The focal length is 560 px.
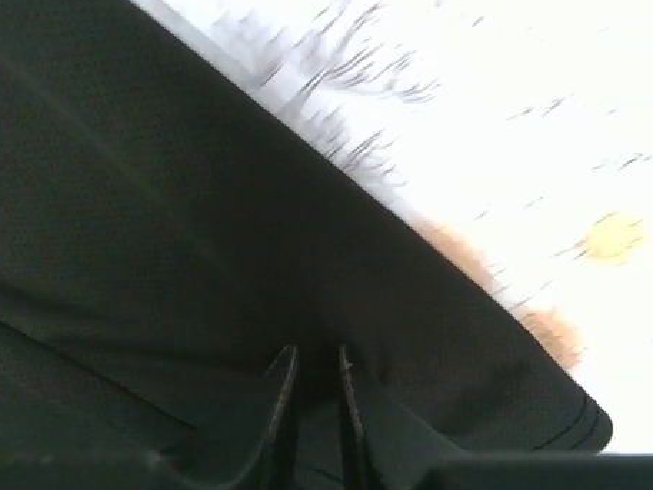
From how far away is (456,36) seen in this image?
131 mm

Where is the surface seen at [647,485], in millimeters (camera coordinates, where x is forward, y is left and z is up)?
(32, -19, -14)

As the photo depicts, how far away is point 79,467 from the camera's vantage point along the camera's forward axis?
3.3 cm

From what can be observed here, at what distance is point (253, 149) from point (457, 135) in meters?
0.05

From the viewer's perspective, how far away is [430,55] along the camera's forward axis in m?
0.13

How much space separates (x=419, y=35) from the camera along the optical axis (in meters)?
0.13

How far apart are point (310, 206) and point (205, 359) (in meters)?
0.05

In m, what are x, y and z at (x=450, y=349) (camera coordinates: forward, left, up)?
(0.153, -0.034, -0.029)

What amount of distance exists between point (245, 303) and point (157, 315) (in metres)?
0.02

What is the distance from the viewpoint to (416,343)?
152 millimetres

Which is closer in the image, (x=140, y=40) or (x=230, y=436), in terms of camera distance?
(x=230, y=436)

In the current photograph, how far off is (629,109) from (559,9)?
0.03m

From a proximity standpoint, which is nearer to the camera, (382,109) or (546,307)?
(382,109)

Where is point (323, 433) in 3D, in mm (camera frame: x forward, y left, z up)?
(158, 1, -54)

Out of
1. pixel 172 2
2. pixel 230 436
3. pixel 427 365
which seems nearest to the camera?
pixel 230 436

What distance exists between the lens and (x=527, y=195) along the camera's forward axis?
147 mm

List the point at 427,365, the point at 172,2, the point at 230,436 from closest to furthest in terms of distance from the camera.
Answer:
the point at 230,436, the point at 172,2, the point at 427,365

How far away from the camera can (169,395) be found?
0.15 metres

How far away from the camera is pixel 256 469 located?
2.67 inches

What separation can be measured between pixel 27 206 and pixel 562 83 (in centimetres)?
13.1

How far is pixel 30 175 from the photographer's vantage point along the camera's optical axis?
0.13 meters

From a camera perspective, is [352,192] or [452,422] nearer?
[352,192]

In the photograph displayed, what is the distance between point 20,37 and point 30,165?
27 millimetres
